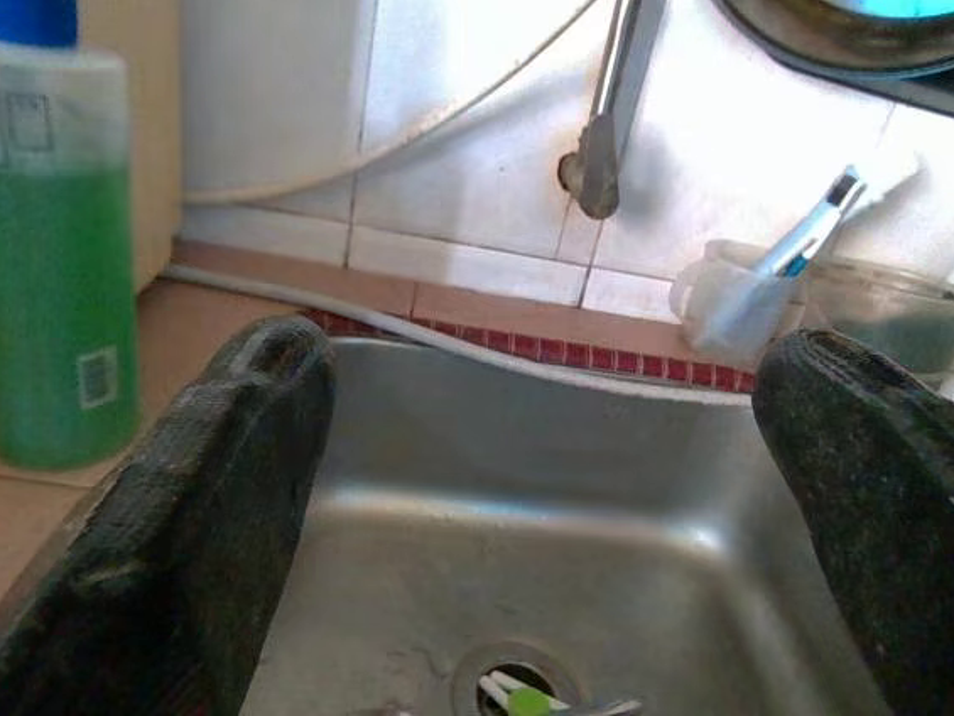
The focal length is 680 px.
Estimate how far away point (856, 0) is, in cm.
40.2
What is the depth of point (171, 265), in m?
0.449
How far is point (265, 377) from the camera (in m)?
0.080
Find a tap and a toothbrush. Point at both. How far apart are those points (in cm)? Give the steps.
Tap: at (605, 108), depth ≈ 45.7 cm
Toothbrush: at (796, 247), depth ≈ 47.4 cm
Gap across the image ≈ 16.5 cm
Depth gap = 47.4 - 45.7 = 1.7 cm
Distance = √(gap across the image² + depth gap²) = √(16.5² + 1.7²) = 16.6 cm
